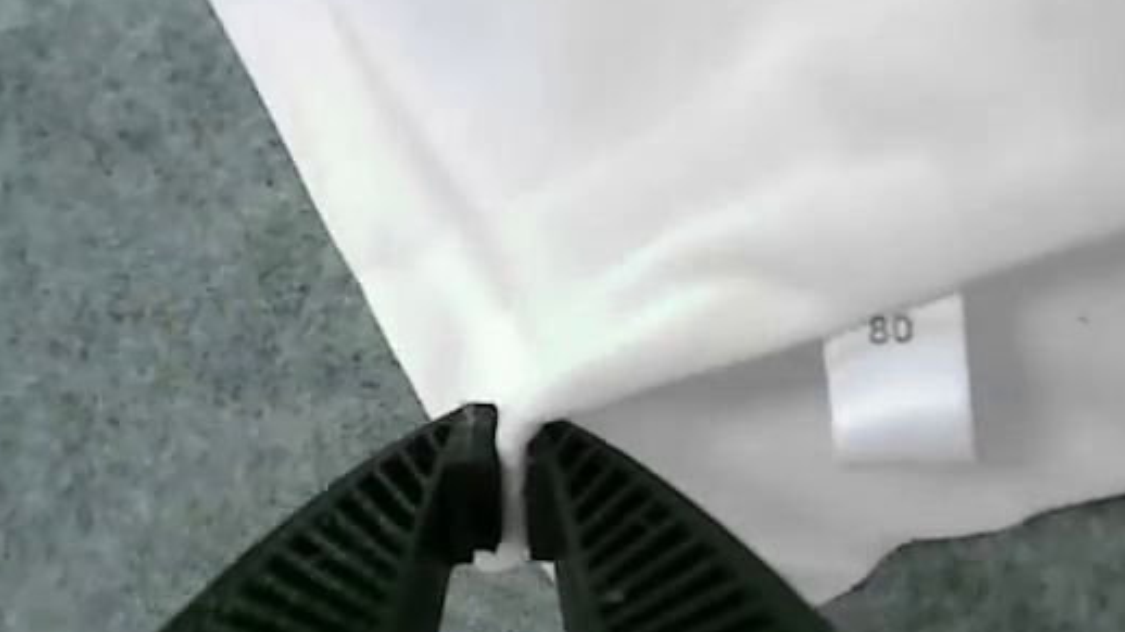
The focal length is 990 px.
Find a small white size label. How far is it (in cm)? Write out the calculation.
Position in the image: (898, 381)
Edges: (892, 312), (905, 462)
Size in the image = √((905 - 892)² + (462 - 312)²) = 151 px
Actual size ≈ 1.8 cm
Distance from the camera = focal length × actual size / size in the image = 990 × 1.8 / 151 = 11.8 cm
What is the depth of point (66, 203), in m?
0.16
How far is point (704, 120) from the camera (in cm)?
12.3
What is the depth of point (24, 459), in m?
0.18
